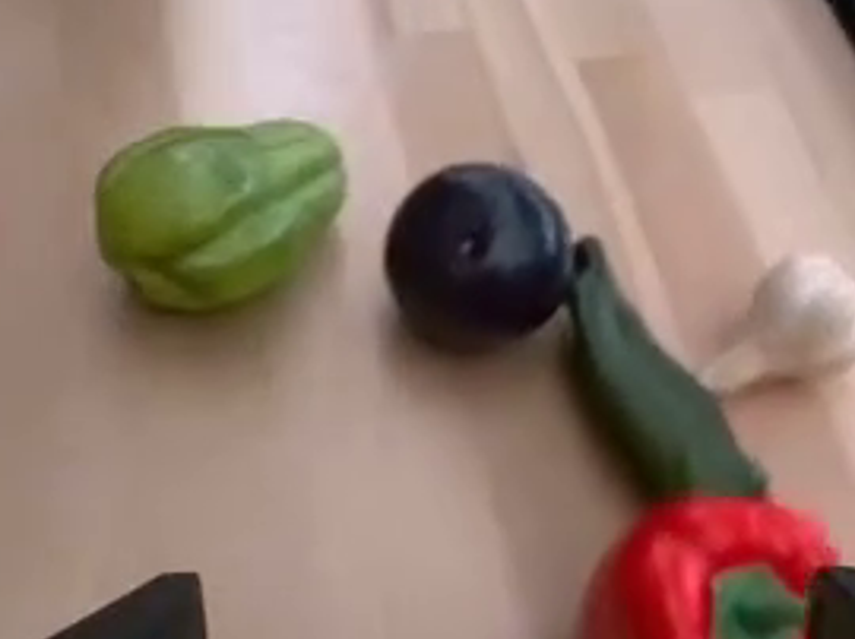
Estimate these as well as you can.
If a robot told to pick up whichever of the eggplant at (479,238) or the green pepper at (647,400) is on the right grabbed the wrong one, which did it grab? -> the eggplant
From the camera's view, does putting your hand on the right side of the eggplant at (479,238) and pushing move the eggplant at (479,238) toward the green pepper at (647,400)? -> no
